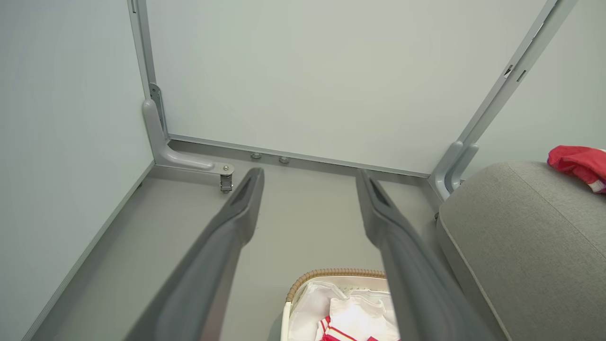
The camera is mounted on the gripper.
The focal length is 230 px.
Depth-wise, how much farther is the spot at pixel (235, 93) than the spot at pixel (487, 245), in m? 0.165 meters more distance.
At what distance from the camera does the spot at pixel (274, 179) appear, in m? The camera is 0.731 meters from the spot at pixel (274, 179).
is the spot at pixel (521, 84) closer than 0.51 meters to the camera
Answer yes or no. No
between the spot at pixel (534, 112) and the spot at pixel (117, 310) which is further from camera The spot at pixel (534, 112), I'd say.
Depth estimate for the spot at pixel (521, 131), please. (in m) Its depth is about 0.733 meters.
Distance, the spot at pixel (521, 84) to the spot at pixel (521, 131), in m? About 0.180 meters, straight-line.
